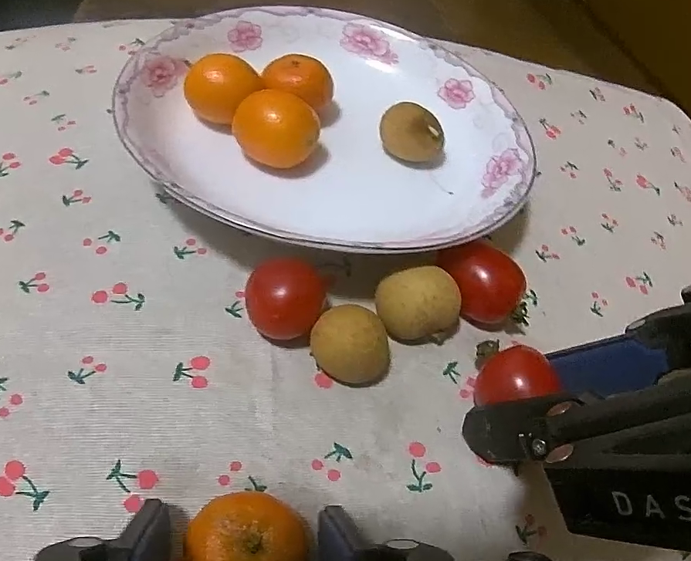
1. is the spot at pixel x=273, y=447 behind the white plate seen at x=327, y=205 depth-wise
nope
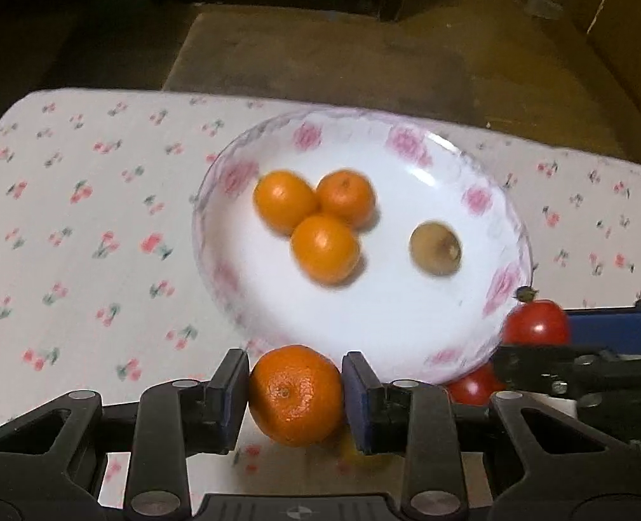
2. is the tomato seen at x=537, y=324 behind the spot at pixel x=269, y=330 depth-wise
nope
